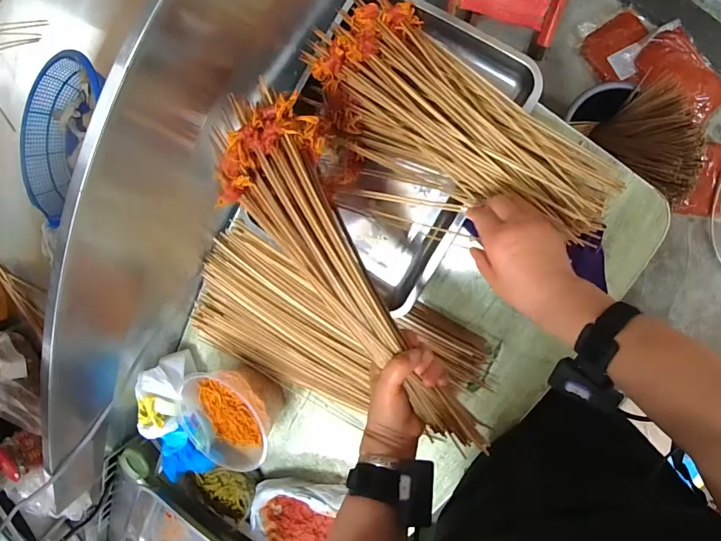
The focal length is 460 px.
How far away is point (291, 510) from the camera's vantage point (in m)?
0.790

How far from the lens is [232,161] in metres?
0.451

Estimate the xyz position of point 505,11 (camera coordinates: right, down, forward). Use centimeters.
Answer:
(25.4, -49.0, 72.9)

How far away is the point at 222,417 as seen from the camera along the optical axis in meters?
0.707

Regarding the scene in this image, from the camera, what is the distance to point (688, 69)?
31.87 inches

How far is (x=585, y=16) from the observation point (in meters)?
0.891

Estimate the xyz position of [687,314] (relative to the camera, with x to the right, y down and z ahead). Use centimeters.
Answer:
(85.3, 14.4, 98.3)

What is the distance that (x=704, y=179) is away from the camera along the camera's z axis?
0.881 m

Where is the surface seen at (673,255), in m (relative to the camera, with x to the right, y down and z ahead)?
(0.797, -0.021, 0.973)

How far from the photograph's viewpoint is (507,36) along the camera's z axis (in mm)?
967

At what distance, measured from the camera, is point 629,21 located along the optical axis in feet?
2.803

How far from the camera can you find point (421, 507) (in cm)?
39.5
